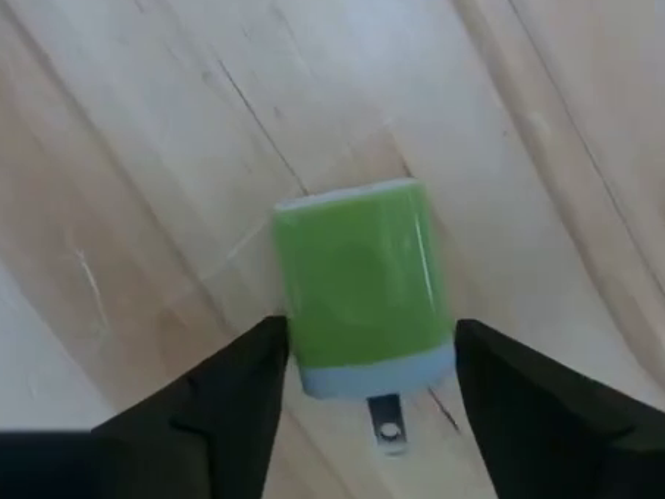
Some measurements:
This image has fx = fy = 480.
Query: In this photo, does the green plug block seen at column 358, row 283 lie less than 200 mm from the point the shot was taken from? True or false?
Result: True.
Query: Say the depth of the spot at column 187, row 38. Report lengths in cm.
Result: Depth: 9.4 cm.
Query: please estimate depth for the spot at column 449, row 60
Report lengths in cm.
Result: 9.7 cm, roughly.
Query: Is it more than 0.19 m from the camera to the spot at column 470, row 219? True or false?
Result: False.
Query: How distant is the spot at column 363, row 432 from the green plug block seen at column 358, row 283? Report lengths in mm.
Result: Estimated: 42 mm.
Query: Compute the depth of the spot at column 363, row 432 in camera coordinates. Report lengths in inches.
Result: Around 4.3 in.
